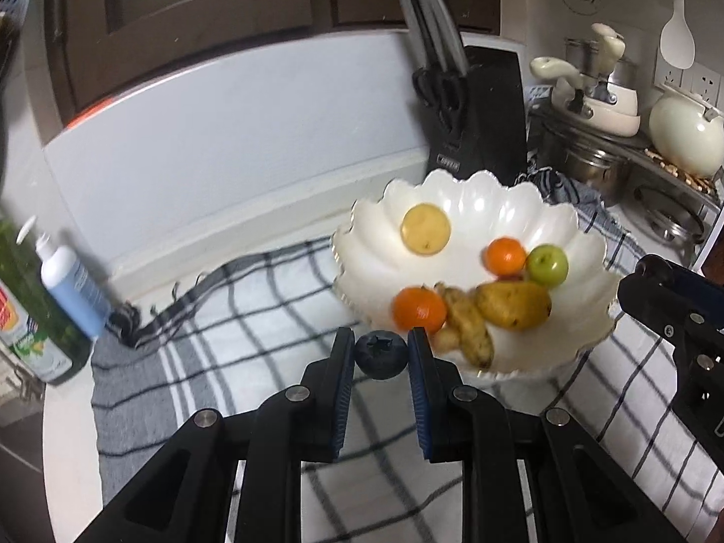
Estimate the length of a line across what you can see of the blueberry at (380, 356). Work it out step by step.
Physical span ≈ 2.0 cm
Edges: (376, 380), (386, 331)
Span in pixels = √((386 - 376)² + (380 - 331)²) = 50 px
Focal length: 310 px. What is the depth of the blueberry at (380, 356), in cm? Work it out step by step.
Distance = focal length × physical span / span in pixels = 310 × 2.0 / 50 = 12.4 cm
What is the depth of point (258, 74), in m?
0.289
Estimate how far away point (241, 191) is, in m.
0.366
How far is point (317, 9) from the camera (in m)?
0.318
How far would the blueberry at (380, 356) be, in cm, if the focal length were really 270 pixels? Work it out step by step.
Distance = focal length × physical span / span in pixels = 270 × 2.0 / 50 = 10.8 cm
